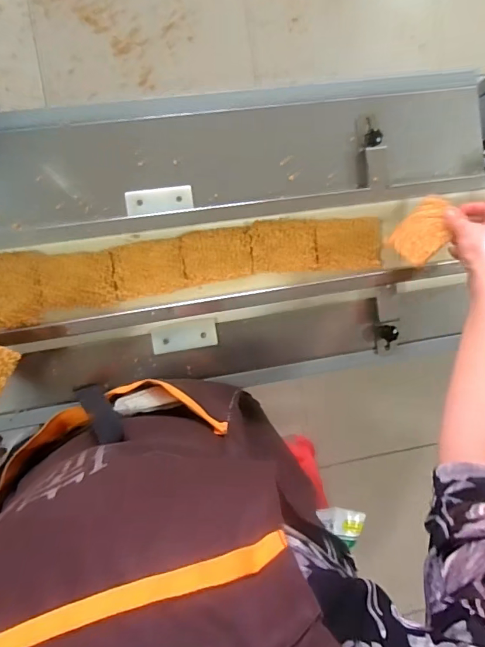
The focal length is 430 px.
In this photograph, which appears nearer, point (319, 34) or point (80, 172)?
point (80, 172)

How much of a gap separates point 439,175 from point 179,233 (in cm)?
36.5

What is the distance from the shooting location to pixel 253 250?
0.565 metres

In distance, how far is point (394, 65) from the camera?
1.198 m

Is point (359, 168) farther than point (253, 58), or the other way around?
point (253, 58)

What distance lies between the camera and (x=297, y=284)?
0.584m

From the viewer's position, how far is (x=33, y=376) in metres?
0.631

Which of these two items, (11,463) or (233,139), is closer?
(11,463)

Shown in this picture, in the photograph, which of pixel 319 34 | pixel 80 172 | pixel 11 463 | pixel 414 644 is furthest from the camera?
pixel 319 34

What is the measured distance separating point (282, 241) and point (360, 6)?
1061 mm

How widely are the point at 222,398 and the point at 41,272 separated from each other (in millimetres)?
273

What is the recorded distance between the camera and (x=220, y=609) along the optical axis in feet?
0.626

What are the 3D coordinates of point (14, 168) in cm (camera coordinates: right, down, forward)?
(-27.7, -19.2, 53.2)

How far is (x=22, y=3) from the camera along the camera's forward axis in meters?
1.117

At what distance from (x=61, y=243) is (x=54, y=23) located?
38.25 inches

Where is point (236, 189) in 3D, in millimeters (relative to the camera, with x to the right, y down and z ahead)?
(-6, -182, 567)

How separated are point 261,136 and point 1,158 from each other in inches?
12.69

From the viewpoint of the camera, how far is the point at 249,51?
3.983ft

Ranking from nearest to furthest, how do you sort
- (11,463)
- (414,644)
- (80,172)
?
(414,644)
(11,463)
(80,172)

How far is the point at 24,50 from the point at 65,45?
106mm

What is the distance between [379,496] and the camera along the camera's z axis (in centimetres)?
124.3

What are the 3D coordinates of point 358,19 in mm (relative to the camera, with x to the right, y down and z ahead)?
(339, -889, 1188)

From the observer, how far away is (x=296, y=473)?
49.5 centimetres
